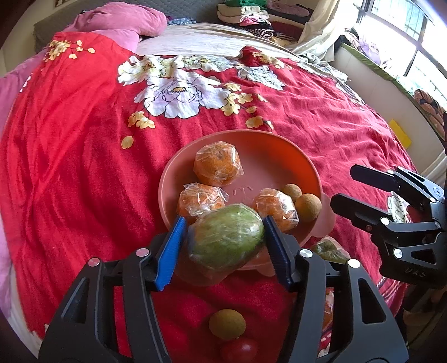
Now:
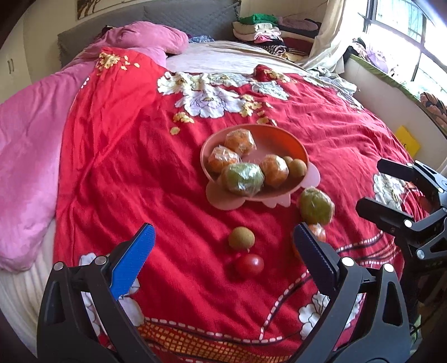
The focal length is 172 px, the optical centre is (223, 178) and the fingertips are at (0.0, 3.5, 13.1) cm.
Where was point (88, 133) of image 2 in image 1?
[23, 156]
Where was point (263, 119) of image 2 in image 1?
[255, 119]
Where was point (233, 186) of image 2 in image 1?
[212, 257]
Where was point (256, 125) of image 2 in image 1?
[245, 132]
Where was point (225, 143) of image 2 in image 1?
[194, 165]
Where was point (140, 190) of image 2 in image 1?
[85, 242]
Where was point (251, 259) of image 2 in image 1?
[241, 344]
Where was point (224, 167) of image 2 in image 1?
[196, 224]
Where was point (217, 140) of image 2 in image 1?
[185, 159]
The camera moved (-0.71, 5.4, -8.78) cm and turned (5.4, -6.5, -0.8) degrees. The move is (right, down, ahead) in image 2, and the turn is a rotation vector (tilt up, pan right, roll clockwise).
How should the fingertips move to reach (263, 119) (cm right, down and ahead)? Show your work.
Match in image 1: (255, 119)
Lens distortion: too large to triangulate
Estimated depth ~ 30.3 cm
Right of the camera ~ 7.6 cm
Down from the camera ~ -11.1 cm
From the fingertips = (right, down, depth) - fingertips = (7.6, -11.1, 30.3) - (0.0, 3.5, 13.1) = (7.6, -14.6, 17.2) cm
Between the fingers? no
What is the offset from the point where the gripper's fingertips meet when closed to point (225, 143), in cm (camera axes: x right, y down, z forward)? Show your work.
Match in image 1: (194, 165)
Lens distortion: small
Without the rotation = (194, 165) rotated by (-5.4, 6.5, 0.8) degrees = (214, 181)
Parallax in y = 181 - 143 = 38 px
Pixels from centre = 181 - 178 = 3 px
Depth = (focal length * move down - pixels from centre * move ahead) / parallax = (172 * 5.4 - 3 * (-8.78)) / 38 = (928.8 - (-26.34)) / 38 = 955.14 / 38 = 25.1 cm
Right of the camera ~ 0.3 cm
Down from the camera ~ -5.3 cm
From the fingertips = (right, down, depth) - fingertips = (0.3, -5.3, 25.1) - (0.0, 3.5, 13.1) = (0.3, -8.8, 12.0) cm
Between the fingers? no
